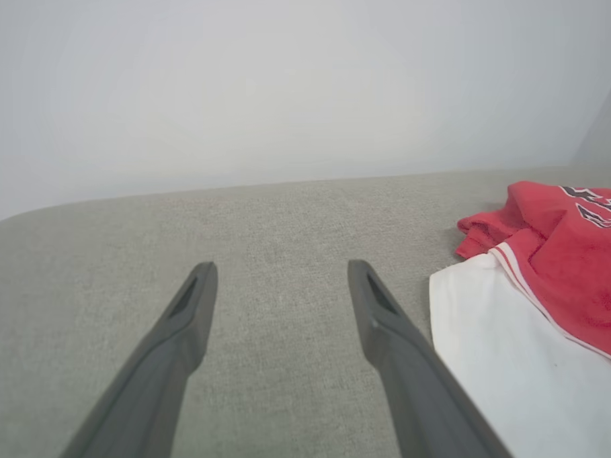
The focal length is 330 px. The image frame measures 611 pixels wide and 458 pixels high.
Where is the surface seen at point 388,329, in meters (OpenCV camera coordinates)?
(0.019, 0.023, 0.079)

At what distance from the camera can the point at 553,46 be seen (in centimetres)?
53.2

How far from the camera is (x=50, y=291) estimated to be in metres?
0.26

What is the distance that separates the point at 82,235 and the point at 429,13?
1.708ft

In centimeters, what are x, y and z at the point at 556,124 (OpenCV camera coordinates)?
(47.6, -19.9, 63.5)

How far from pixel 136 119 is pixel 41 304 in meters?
0.29

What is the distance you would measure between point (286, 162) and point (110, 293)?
0.35m

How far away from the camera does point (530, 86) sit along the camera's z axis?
56.8 cm

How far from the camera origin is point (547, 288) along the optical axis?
0.787 ft

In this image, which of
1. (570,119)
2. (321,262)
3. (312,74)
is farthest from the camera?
(570,119)

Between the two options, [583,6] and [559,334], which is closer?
[559,334]

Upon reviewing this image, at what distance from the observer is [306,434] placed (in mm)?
181

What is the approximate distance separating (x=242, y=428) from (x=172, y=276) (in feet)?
0.43

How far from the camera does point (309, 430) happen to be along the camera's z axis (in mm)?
182

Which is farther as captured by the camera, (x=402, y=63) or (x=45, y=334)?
(x=402, y=63)

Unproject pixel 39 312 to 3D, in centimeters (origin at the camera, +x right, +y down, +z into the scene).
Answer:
(-20.3, 6.4, 23.9)

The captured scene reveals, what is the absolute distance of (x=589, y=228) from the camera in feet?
0.78

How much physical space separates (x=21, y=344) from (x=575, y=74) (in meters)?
0.84

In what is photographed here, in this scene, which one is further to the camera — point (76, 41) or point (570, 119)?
point (570, 119)

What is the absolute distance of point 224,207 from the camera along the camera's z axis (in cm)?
33.5

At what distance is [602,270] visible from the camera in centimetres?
23.3

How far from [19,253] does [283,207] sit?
254 millimetres

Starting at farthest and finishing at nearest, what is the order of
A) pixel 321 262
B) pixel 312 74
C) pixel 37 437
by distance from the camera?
pixel 312 74
pixel 321 262
pixel 37 437
